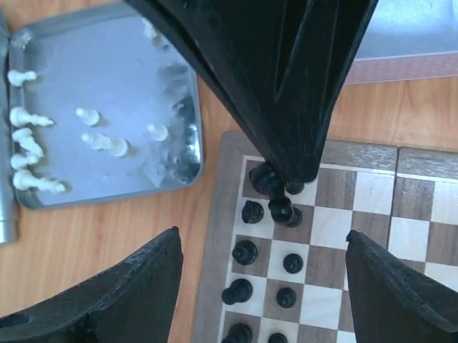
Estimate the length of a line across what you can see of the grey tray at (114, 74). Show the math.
True size ≈ 18.8 cm
Opposite edges: (93, 8), (113, 199)
Size in pixels = √((113 − 93)² + (199 − 8)²) = 192 px
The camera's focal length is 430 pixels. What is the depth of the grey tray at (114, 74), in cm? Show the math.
Depth = focal length × true size ÷ size in pixels = 430 × 18.8 ÷ 192 = 42.1 cm
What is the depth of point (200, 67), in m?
0.144
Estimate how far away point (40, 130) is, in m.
0.415
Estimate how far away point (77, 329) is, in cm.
6.9
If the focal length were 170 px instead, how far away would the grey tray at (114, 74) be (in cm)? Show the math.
Depth = focal length × true size ÷ size in pixels = 170 × 18.8 ÷ 192 = 16.6 cm
